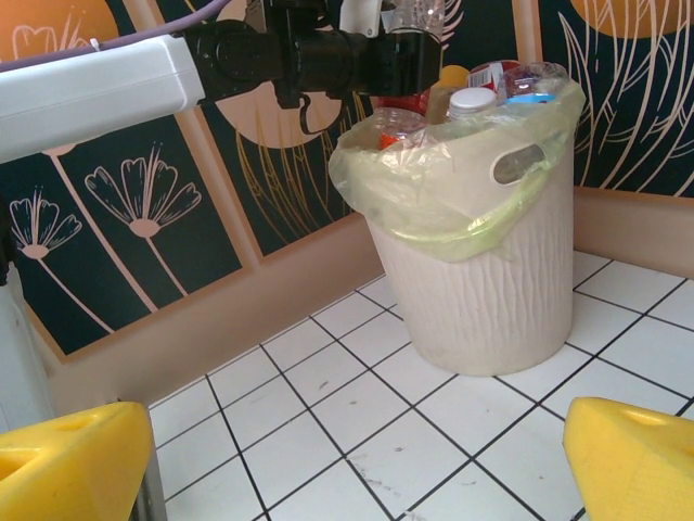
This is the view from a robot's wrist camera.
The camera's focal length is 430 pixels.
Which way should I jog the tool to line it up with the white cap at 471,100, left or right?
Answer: I'm going with right.
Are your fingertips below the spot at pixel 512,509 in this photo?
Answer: No.
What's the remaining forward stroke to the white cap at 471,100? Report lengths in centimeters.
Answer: That'd be 32.6 cm.
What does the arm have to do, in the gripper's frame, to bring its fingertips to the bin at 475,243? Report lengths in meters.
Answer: Go 0.119 m to the right, 0.091 m down and 0.305 m forward.
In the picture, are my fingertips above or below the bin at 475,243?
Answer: In the picture, the fingertips are below the bin at 475,243.
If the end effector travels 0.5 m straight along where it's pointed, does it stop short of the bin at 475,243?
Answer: No.
